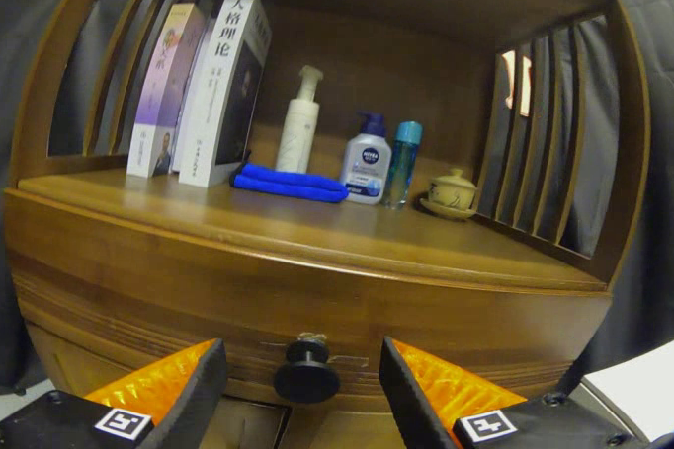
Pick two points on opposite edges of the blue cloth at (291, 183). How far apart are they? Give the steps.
Physical size ~ 13.2 cm
Edges: (236, 174), (347, 193)
Apparent size = sqrt((347 - 236)**2 + (193 - 174)**2) = 113 px
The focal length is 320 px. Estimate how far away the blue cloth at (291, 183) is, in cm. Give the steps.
Distance = focal length * physical size / apparent size = 320 * 13.2 / 113 = 37.4 cm
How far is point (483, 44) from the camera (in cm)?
44.9
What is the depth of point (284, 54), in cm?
48.1
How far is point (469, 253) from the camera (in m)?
0.25
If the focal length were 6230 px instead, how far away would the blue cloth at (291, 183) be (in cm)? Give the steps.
Distance = focal length * physical size / apparent size = 6230 * 13.2 / 113 = 727.8 cm
